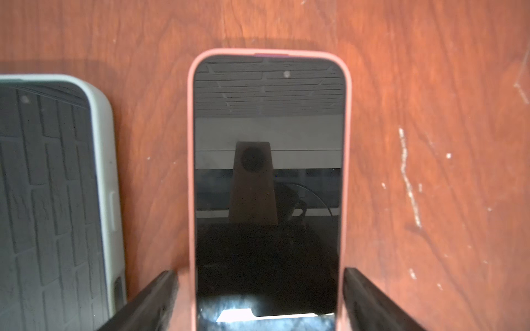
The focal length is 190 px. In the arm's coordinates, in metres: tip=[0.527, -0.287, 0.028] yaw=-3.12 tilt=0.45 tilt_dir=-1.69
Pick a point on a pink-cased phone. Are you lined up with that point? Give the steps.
Pink-cased phone: at (247, 52)
Going straight down, the gripper lands at: (261, 273)
Offset right in the picture ≈ -0.006 m
Offset up in the picture ≈ 0.101 m
Picture right, in the arm's axes = (cos(yaw), sin(yaw)) = (cos(-3.12), sin(-3.12)) = (-1.000, -0.022)
Picture up, in the arm's axes = (-sin(yaw), cos(yaw)) = (0.022, -1.000)
Move = offset right * picture right + offset up * picture up = -0.006 * (-1.000, -0.022) + 0.101 * (0.022, -1.000) = (0.008, -0.101) m
Goal = tip + move = (0.527, -0.287) + (0.008, -0.101) = (0.535, -0.388) m
Distance to move = sqrt(0.008^2 + (-0.101)^2) = 0.101 m
Lined up (within 0.02 m)? 0.101 >= 0.02, so no
